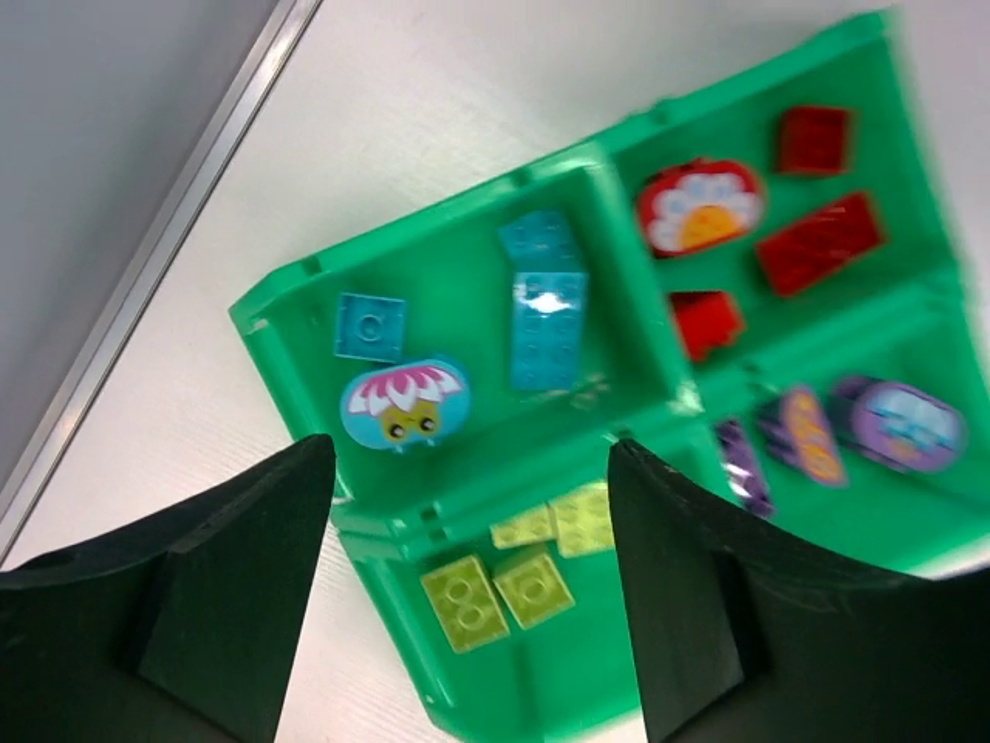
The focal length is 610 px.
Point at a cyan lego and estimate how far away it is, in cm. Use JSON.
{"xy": [368, 321], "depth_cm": 29.4}
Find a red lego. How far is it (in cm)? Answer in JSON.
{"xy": [798, 256], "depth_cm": 30.4}
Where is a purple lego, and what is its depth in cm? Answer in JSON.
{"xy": [747, 480], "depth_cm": 31.8}
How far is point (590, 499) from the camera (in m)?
0.310
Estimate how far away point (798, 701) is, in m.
0.060
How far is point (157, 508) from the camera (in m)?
0.320
